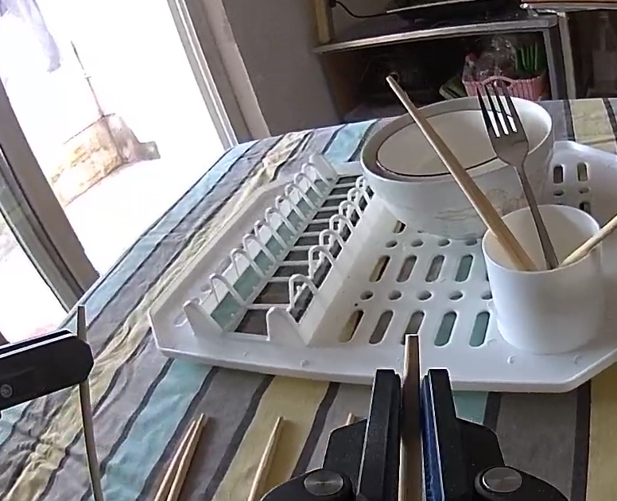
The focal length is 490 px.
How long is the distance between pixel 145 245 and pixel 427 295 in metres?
0.392

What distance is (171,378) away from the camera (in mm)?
370

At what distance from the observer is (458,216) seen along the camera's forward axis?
0.327m

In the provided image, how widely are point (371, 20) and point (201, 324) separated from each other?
55.88 inches

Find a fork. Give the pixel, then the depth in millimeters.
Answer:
(509,141), 281 millimeters

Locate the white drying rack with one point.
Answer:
(462, 367)

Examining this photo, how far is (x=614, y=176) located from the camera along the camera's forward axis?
354 mm

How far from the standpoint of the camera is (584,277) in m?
0.219

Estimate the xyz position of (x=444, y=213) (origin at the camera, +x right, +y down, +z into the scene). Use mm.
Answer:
(94, -26, 329)

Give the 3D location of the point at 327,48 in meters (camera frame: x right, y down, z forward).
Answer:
(0.040, -0.601, 1.377)

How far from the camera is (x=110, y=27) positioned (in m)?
2.659

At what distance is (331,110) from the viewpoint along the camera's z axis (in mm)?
1531

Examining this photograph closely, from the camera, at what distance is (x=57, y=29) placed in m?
2.382

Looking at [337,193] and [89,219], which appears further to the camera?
[89,219]

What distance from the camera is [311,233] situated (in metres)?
0.460

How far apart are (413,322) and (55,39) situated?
286.3cm

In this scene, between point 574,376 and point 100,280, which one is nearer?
point 574,376

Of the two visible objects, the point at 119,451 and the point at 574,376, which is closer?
the point at 574,376

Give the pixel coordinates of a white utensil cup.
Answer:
(542,279)

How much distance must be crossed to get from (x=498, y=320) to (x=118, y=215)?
2945mm
